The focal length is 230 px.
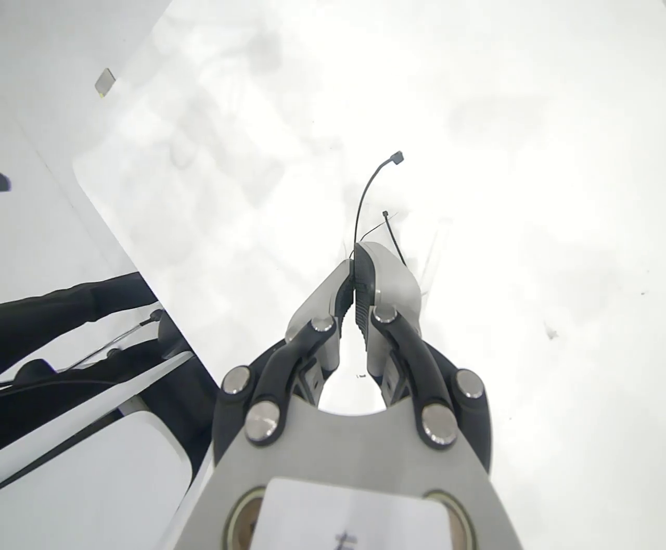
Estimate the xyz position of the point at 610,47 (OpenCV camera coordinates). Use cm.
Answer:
(20.9, -17.0, 18.5)

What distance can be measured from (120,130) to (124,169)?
0.158 ft

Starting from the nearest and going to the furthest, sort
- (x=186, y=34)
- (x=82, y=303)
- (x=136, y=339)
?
(x=186, y=34), (x=82, y=303), (x=136, y=339)

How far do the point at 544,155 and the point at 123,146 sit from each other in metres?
0.49

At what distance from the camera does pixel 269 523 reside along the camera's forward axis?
0.143 feet

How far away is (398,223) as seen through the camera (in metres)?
0.25

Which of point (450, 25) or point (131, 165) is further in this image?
point (131, 165)

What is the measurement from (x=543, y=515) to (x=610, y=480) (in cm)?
8.4

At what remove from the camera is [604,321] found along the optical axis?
22.1 centimetres

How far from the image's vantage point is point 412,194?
9.46 inches

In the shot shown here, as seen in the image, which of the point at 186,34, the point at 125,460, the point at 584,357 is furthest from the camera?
the point at 125,460

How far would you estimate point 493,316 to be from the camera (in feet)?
0.80

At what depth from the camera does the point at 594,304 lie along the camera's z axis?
0.723 ft

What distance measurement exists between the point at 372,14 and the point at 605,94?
0.709ft

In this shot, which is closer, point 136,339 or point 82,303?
point 82,303

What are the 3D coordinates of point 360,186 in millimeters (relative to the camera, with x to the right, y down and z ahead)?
(8, -76, 250)

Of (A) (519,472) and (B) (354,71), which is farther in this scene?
(A) (519,472)

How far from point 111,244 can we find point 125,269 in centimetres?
15.7

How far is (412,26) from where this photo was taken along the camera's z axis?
0.706 feet

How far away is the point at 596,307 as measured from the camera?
0.723 ft

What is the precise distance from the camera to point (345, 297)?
0.357 feet

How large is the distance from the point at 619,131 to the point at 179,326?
54.5cm

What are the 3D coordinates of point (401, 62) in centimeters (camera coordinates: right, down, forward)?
(4.7, -18.6, 22.2)
